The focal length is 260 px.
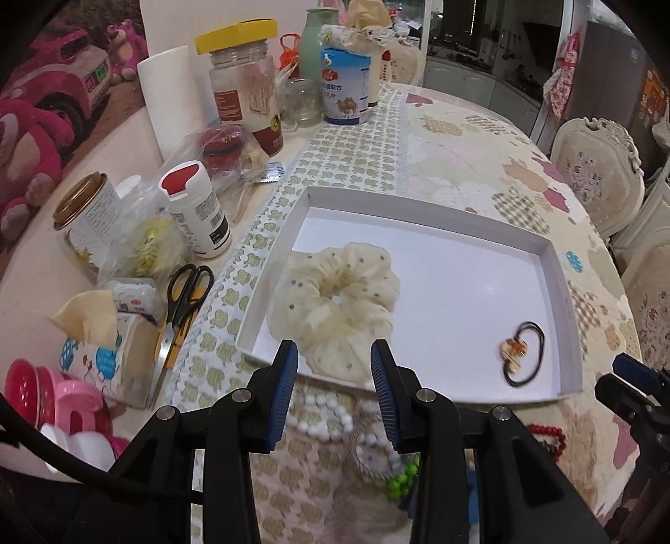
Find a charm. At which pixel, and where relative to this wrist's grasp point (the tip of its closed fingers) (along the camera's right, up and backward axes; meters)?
(519, 354), offset (0.186, -0.038, -0.072)

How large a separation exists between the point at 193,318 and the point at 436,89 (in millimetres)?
3442

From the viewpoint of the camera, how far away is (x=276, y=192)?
0.345 m

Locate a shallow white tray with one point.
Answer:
[561, 293]

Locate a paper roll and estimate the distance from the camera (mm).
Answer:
(168, 105), 242 mm

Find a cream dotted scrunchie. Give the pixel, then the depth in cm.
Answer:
[335, 301], 21.5 cm

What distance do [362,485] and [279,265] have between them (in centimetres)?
21.8

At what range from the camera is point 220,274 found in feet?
0.857

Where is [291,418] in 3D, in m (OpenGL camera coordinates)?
(-0.036, -0.113, -0.188)

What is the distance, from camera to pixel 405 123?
0.490 metres

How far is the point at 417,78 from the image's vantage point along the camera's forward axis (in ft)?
3.566

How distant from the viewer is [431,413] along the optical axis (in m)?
0.067

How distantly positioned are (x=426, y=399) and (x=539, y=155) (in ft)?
2.537

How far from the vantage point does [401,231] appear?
11.65 inches

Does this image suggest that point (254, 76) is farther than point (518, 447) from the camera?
Yes

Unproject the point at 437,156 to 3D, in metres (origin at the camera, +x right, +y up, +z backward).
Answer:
(0.189, 0.231, -0.409)

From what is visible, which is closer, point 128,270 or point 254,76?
point 128,270

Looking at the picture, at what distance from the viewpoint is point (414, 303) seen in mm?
243

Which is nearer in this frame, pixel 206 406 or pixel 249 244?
pixel 206 406

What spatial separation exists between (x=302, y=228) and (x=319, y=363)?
0.552 feet

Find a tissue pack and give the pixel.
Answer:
(105,356)

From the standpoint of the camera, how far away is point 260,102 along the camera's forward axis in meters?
0.321
